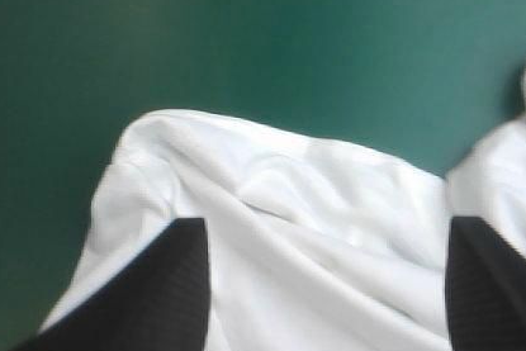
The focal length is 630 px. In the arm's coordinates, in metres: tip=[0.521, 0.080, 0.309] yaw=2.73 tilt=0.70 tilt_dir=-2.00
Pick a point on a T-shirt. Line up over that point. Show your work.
T-shirt: at (345, 254)
Spot straight below the gripper: (328, 293)
Error right in the image ≈ 0.009 m
Error up in the image ≈ 0.019 m
Image right, in the arm's axes = (cos(yaw), sin(yaw)) = (cos(2.73), sin(2.73)) = (-0.916, 0.400)
Image up, in the arm's axes = (-sin(yaw), cos(yaw)) = (-0.400, -0.916)
Move = error right · image right + error up · image up = 0.009 · (-0.916, 0.400) + 0.019 · (-0.400, -0.916) = (-0.016, -0.014) m
Goal = tip + move = (0.521, 0.080) + (-0.016, -0.014) = (0.505, 0.066) m
Length of the move = √((-0.016)² + (-0.014)²) = 0.021 m
Lined up before the move (within 0.02 m)? 0.021 ≥ 0.02, so no
